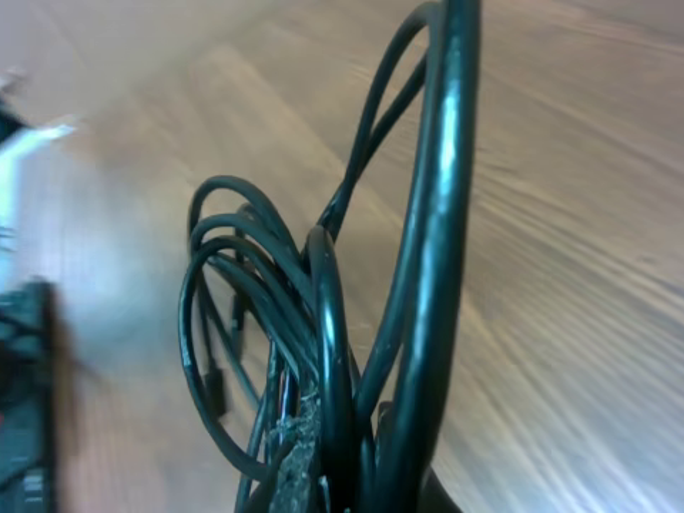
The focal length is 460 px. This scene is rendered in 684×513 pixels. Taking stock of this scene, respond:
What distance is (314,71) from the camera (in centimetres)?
69.1

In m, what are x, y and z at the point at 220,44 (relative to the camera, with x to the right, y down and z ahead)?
(-0.226, -0.395, 0.870)

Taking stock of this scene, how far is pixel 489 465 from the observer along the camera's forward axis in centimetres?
29.5

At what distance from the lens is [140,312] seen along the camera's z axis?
49.2 cm

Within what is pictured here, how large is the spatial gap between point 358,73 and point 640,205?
0.416 meters

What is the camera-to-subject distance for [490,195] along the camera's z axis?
43.2cm

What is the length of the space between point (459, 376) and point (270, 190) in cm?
31.8

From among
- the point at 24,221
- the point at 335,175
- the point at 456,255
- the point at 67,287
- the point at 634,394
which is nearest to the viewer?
the point at 456,255

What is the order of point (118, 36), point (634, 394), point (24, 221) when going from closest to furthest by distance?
1. point (634, 394)
2. point (24, 221)
3. point (118, 36)

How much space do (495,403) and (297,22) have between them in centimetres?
74.6

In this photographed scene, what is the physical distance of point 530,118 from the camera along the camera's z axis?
47.9 cm

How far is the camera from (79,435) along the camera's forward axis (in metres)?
0.421

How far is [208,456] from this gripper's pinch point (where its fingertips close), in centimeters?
31.6

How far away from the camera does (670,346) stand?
300 millimetres

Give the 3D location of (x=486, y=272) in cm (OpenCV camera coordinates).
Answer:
(12.2, 1.4, 38.2)

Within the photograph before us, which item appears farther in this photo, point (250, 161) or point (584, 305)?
point (250, 161)

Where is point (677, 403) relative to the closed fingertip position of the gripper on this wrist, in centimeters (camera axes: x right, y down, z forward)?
(20.7, 5.9, 18.4)

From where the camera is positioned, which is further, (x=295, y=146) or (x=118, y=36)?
(x=118, y=36)

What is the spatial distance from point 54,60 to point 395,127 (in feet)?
2.028

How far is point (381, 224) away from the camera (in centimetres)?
45.6

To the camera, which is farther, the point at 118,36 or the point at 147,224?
the point at 118,36

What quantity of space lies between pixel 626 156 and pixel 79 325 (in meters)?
0.578

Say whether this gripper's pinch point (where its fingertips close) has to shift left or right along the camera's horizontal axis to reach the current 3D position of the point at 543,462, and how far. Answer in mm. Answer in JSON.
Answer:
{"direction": "right", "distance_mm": 123}

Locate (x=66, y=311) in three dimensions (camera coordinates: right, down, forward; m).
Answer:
(-0.310, 0.062, 0.534)

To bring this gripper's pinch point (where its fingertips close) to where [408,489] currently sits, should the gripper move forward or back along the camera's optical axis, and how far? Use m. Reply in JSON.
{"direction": "back", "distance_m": 0.036}

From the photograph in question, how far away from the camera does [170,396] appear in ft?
1.357

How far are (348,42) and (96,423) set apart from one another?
60.8 cm
